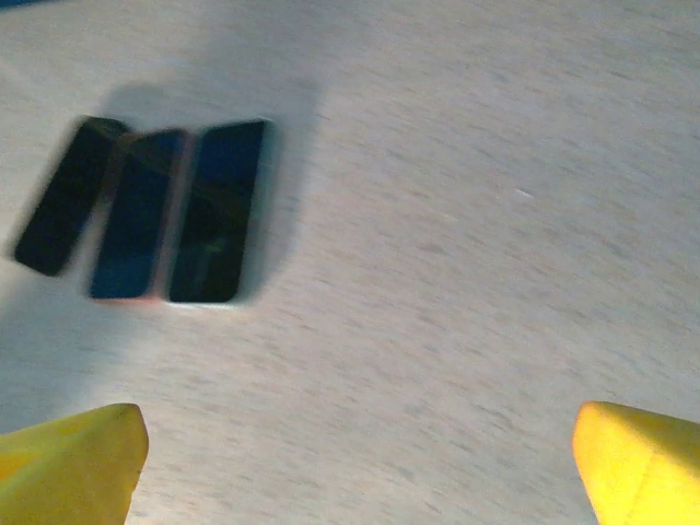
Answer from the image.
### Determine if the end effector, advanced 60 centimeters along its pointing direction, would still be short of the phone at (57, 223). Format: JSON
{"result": false}

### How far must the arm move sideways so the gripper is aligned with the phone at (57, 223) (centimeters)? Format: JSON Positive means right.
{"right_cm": -26.2}

